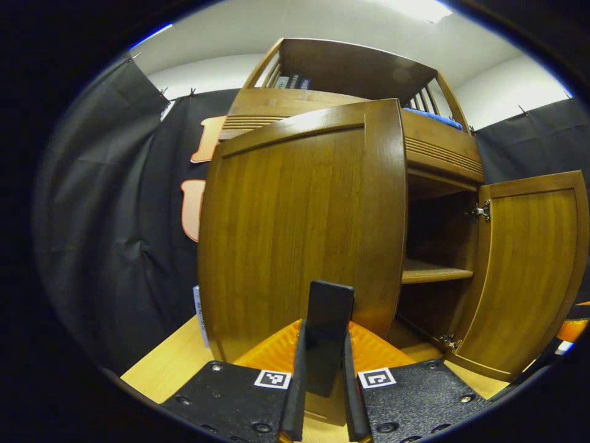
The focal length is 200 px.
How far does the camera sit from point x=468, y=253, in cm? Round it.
Looks like 32 cm.
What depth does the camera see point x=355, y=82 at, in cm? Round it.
Around 59 cm.
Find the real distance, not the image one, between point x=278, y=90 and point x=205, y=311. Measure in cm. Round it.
48 cm or so.
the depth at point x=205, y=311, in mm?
Close to 274 mm.
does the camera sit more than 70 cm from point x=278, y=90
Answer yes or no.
No
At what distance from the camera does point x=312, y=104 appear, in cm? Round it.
The camera is 31 cm from point x=312, y=104.
